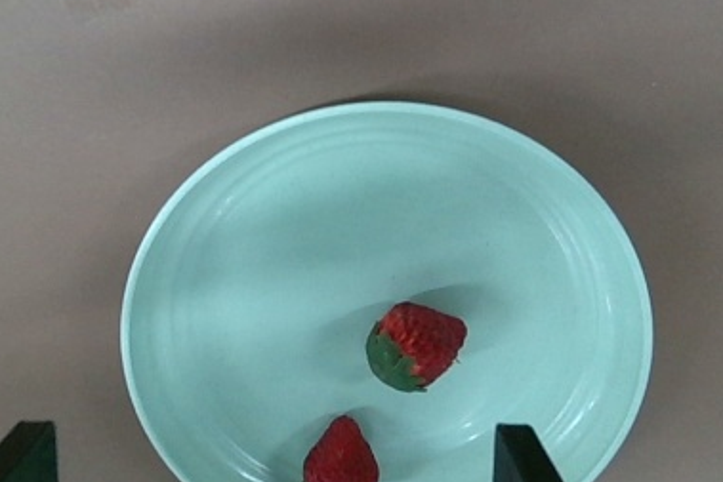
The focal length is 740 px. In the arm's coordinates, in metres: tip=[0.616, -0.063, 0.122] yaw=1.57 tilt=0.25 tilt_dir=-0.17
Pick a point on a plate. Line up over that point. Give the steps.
Plate: pixel (346, 210)
Spot straight below the gripper: (311, 216)
Gap right in the picture ≈ 0.013 m
Gap up in the picture ≈ 0.003 m
Picture right, in the arm's axes = (cos(yaw), sin(yaw)) = (cos(1.57), sin(1.57)) = (0.001, 1.000)
Picture up, in the arm's axes = (-sin(yaw), cos(yaw)) = (-1.000, 0.001)
Move = gap right × picture right + gap up × picture up = 0.013 × (0.001, 1.000) + 0.003 × (-1.000, 0.001) = (-0.003, 0.013) m
New position = tip + move = (0.616, -0.063) + (-0.003, 0.013) = (0.613, -0.050) m
Length of the move = √((-0.003)² + 0.013²) = 0.013 m
Lined up to begin with (within 0.02 m)? 0.013 < 0.02, so yes
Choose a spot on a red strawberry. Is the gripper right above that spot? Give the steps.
Red strawberry: pixel (342, 467)
Spot straight below the gripper: (311, 216)
Gap right in the picture ≈ 0.011 m
Gap up in the picture ≈ -0.099 m
Picture right, in the arm's axes = (cos(yaw), sin(yaw)) = (cos(1.57), sin(1.57)) = (0.001, 1.000)
Picture up, in the arm's axes = (-sin(yaw), cos(yaw)) = (-1.000, 0.001)
Move = gap right × picture right + gap up × picture up = 0.011 × (0.001, 1.000) + (-0.099) × (-1.000, 0.001) = (0.099, 0.011) m
New position = tip + move = (0.616, -0.063) + (0.099, 0.011) = (0.715, -0.052) m
Length of the move = √(0.099² + 0.011²) = 0.100 m
Lined up (within 0.02 m)? 0.100 ≥ 0.02, so no
